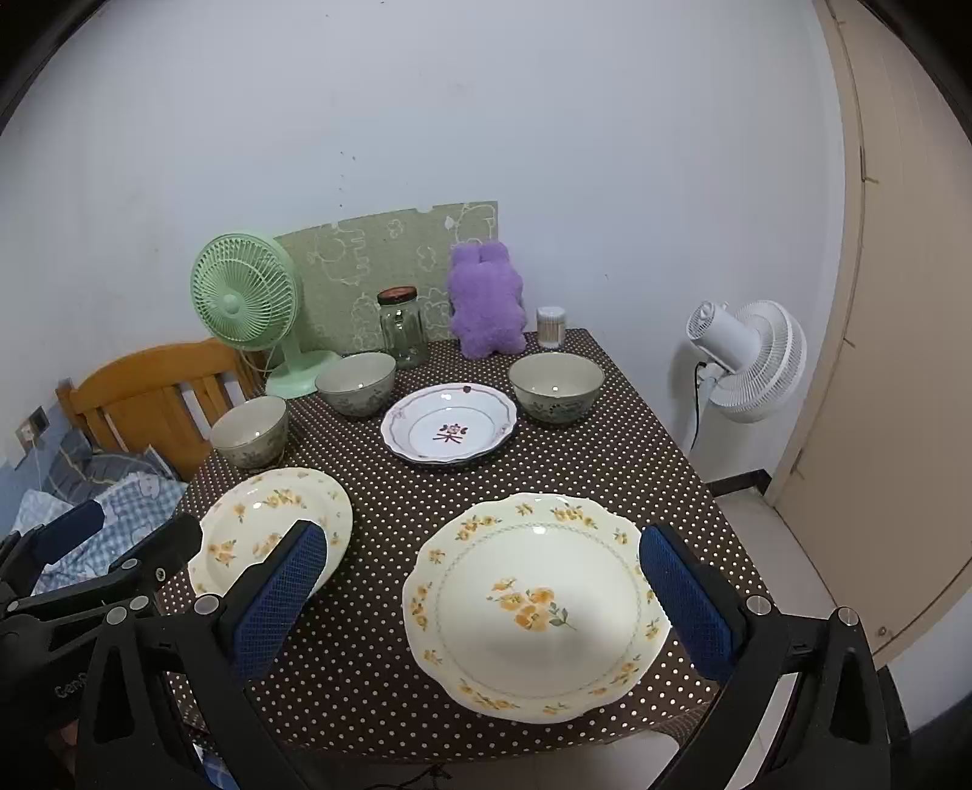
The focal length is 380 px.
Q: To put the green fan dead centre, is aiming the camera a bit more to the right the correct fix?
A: no
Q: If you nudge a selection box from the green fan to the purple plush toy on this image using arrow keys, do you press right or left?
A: right
